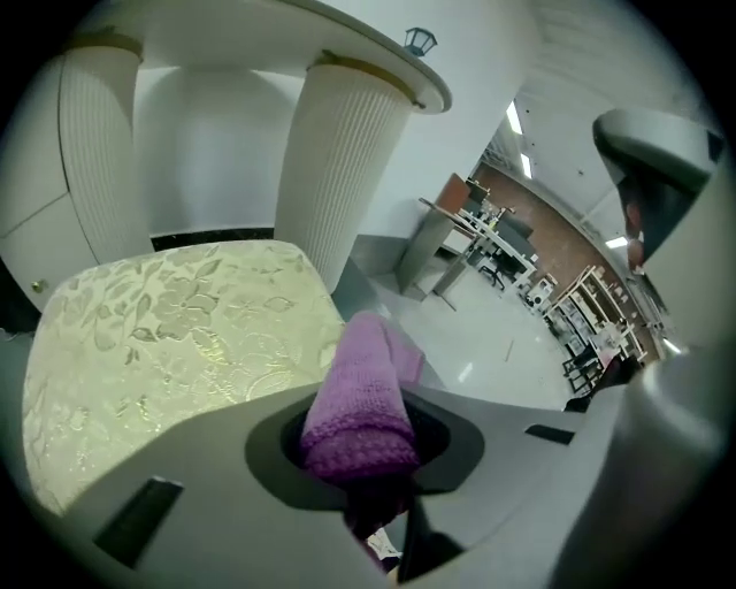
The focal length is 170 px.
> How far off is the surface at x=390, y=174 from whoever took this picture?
~3 feet.
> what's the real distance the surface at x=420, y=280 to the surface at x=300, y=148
~4 feet.
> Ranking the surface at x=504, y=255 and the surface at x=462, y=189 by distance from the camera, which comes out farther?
The surface at x=504, y=255.
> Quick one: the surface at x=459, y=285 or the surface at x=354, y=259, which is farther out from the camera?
The surface at x=459, y=285.
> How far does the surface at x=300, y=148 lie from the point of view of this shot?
~1 foot.
